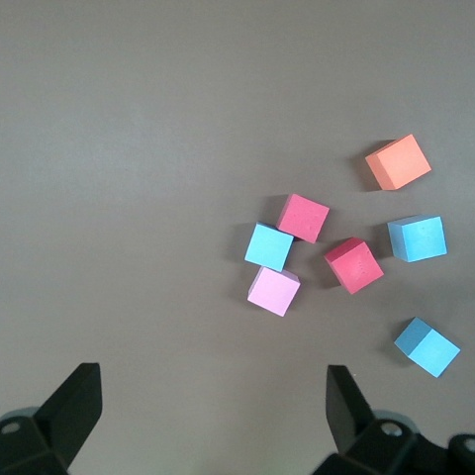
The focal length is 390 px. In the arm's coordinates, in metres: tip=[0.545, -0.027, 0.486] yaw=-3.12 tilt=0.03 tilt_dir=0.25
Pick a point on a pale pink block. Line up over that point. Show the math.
Pale pink block: pixel (272, 291)
Spot straight below the gripper: (239, 251)
Gap right in the picture ~ 0.052 m
Gap up in the picture ~ -0.058 m
Picture right, in the arm's axes = (cos(yaw), sin(yaw)) = (cos(-3.12), sin(-3.12)) = (-1.000, -0.022)
Picture up, in the arm's axes = (-sin(yaw), cos(yaw)) = (0.022, -1.000)
Move = gap right * picture right + gap up * picture up = 0.052 * (-1.000, -0.022) + (-0.058) * (0.022, -1.000) = (-0.053, 0.057) m
Target = tip + move = (0.545, -0.027) + (-0.053, 0.057) = (0.492, 0.030) m
Length of the move = sqrt((-0.053)**2 + 0.057**2) = 0.078 m
Lined up before moving (within 0.02 m)? 0.078 >= 0.02, so no
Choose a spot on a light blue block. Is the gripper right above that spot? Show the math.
Light blue block: pixel (268, 247)
Spot straight below the gripper: (239, 251)
Gap right in the picture ~ 0.046 m
Gap up in the picture ~ 0.011 m
Picture right, in the arm's axes = (cos(yaw), sin(yaw)) = (cos(-3.12), sin(-3.12)) = (-1.000, -0.022)
Picture up, in the arm's axes = (-sin(yaw), cos(yaw)) = (0.022, -1.000)
Move = gap right * picture right + gap up * picture up = 0.046 * (-1.000, -0.022) + 0.011 * (0.022, -1.000) = (-0.046, -0.012) m
Target = tip + move = (0.545, -0.027) + (-0.046, -0.012) = (0.499, -0.039) m
Length of the move = sqrt((-0.046)**2 + (-0.012)**2) = 0.048 m
Lined up (within 0.02 m)? 0.048 >= 0.02, so no
